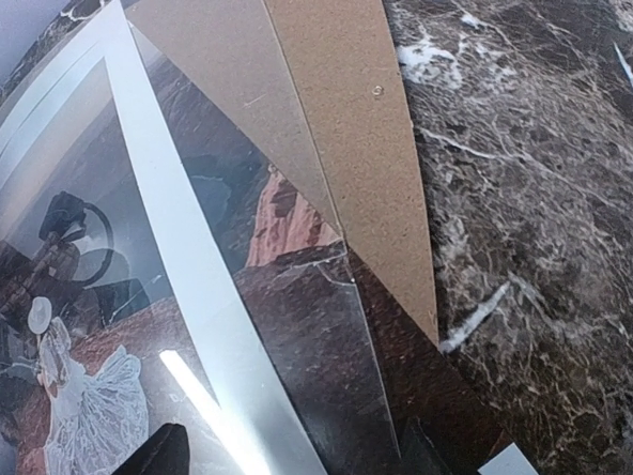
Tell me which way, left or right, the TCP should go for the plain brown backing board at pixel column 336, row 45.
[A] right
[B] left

A

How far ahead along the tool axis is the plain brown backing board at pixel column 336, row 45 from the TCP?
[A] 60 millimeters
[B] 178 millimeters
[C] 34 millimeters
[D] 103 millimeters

D

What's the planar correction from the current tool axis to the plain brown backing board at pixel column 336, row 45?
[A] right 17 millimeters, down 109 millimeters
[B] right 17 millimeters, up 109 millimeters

B

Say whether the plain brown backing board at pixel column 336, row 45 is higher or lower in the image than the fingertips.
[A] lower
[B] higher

B

